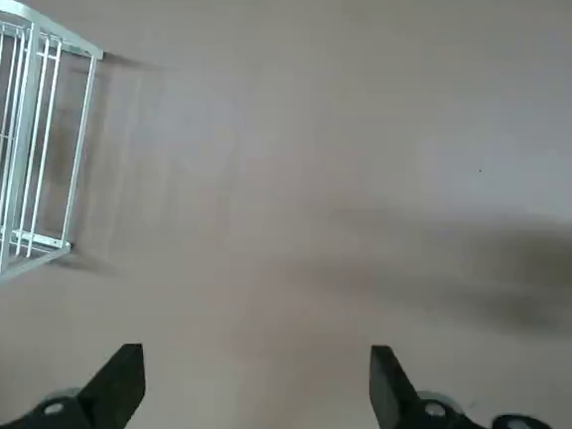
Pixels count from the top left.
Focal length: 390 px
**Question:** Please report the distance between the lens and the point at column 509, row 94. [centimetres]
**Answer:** About 57.6 cm.

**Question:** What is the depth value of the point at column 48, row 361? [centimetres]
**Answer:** About 63.3 cm.

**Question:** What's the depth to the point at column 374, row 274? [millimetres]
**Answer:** Its depth is about 613 mm.

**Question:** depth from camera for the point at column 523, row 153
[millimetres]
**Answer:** Roughly 587 mm.

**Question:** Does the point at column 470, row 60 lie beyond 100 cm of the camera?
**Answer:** No.

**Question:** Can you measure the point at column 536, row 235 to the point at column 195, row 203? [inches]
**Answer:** The distance is about 21.1 in.

